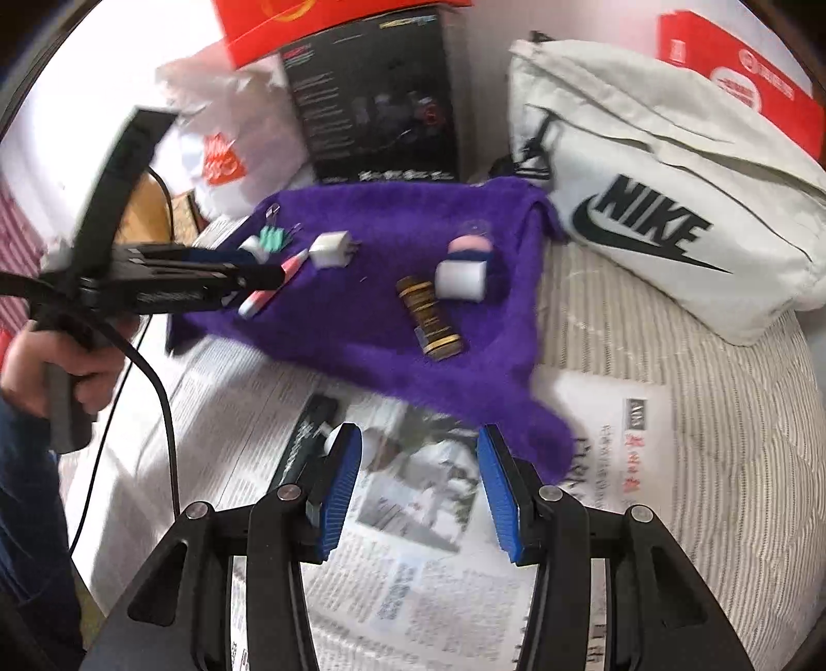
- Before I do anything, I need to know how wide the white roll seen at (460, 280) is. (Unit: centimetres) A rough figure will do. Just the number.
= 4
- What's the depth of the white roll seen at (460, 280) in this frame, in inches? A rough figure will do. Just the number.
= 8
